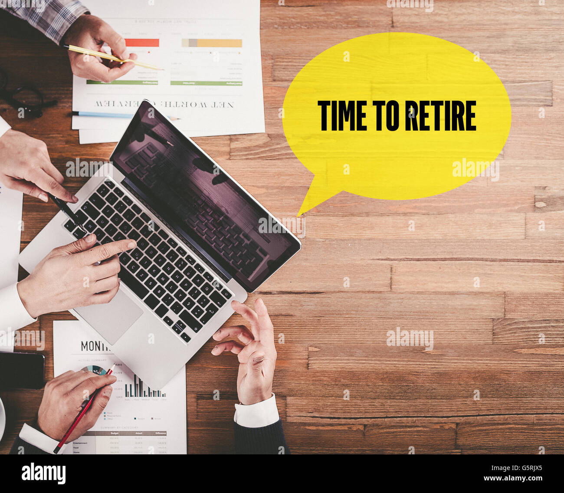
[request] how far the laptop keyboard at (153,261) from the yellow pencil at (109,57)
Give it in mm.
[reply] Approximately 340 mm.
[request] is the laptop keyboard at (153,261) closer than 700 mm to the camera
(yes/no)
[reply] No
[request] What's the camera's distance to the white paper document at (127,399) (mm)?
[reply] It's roughly 930 mm from the lens.
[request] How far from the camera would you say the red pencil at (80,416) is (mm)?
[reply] Maybe 903 mm.
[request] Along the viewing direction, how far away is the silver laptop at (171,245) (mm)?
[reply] 900 mm from the camera.
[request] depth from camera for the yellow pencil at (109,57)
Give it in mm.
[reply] Approximately 920 mm.
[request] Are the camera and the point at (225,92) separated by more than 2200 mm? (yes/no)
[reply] No
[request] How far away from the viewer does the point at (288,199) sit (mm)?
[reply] Close to 938 mm.
